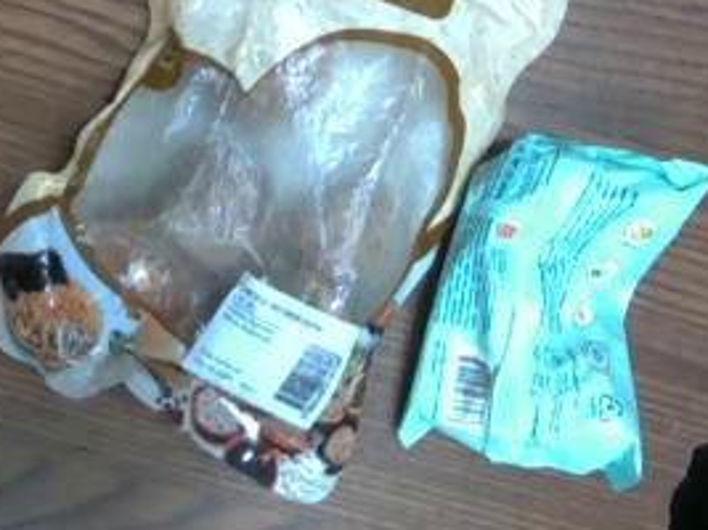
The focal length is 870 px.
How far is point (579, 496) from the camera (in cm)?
31.9
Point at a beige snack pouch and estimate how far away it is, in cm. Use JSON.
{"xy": [311, 125], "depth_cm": 27.9}
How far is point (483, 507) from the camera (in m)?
0.316
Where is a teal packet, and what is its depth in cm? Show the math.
Location: (555, 295)
Opposite edges: (516, 465), (596, 146)
Size in the image = sqrt((596 - 516)**2 + (465 - 146)**2) = 329 px
Real size ~ 11.2 cm
Depth = focal length * real size / size in the image = 870 * 11.2 / 329 = 29.6 cm
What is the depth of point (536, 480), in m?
0.318
